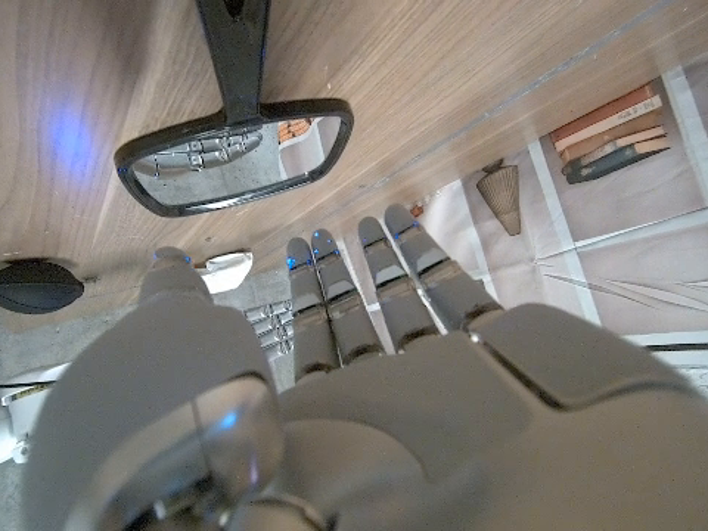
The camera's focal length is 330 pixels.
Which is more close to camera, pixel 652,171 or pixel 418,114?
=> Pixel 418,114.
What distance separates pixel 506,68 from the camera?
=> Approximately 306 mm.
So is pixel 276,217 further from the camera than 390 mm, would you say?
=> Yes.
Tell me how far it is between pixel 652,171 and pixel 506,68.
=> Approximately 375 mm.
